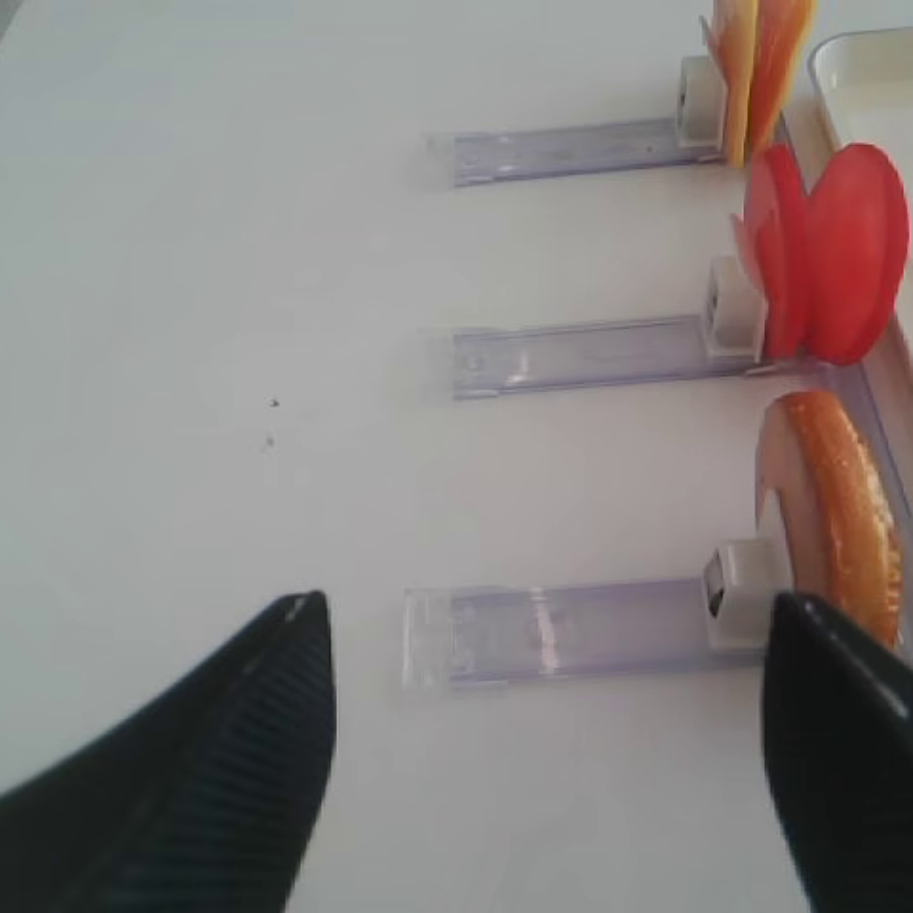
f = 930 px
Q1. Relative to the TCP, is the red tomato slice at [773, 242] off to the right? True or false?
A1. true

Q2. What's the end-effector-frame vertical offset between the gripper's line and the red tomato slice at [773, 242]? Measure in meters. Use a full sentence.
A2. According to the wrist camera, the red tomato slice at [773, 242] sits relative to the claw's center line at 0.005 meters up.

